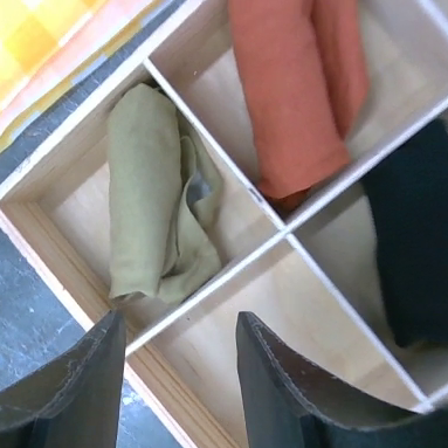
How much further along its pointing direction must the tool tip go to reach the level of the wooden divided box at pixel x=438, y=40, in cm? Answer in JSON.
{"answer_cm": 12.6}
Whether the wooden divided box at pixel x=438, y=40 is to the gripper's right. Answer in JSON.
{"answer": true}
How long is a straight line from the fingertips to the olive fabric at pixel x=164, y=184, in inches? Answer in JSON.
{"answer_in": 4.3}
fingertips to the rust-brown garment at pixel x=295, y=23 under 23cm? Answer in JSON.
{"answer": true}
